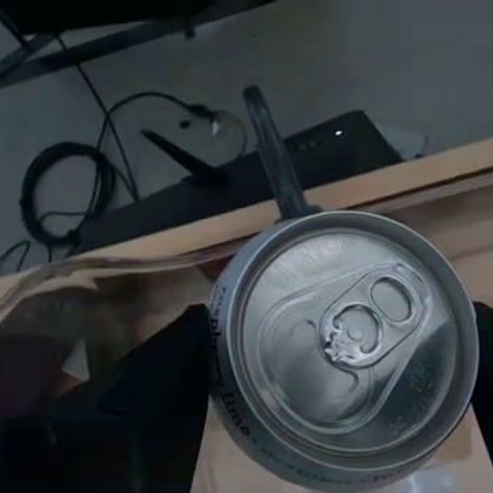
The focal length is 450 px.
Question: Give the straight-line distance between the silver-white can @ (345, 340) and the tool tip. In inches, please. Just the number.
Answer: 0.7

